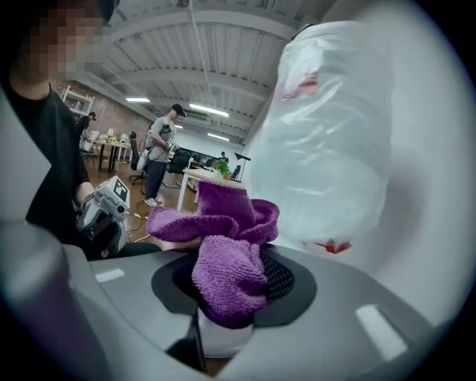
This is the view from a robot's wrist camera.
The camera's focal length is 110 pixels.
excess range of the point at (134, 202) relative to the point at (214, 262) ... 141 cm
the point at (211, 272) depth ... 6 cm
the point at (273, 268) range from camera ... 7 cm
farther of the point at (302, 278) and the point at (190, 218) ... the point at (190, 218)
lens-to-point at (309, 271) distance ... 5 cm
